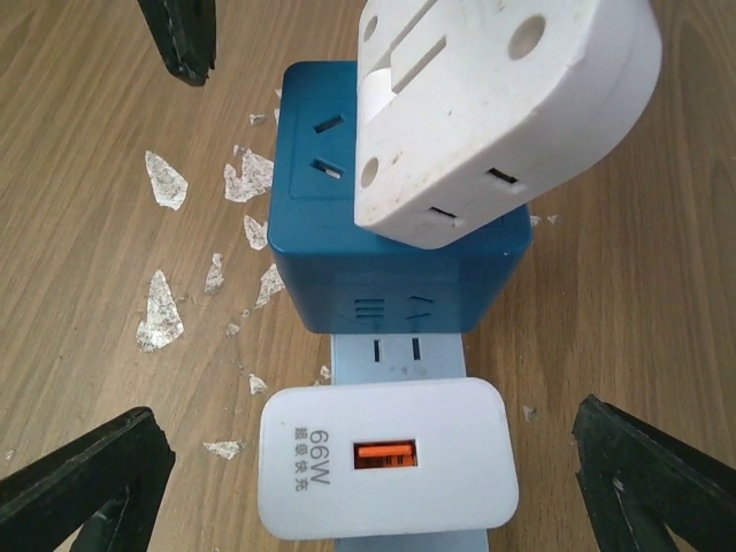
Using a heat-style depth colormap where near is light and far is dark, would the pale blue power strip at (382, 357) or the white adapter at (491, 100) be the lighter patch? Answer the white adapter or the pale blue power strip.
The white adapter.

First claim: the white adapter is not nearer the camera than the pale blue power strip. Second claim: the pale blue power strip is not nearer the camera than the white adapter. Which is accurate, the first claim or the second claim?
The second claim.

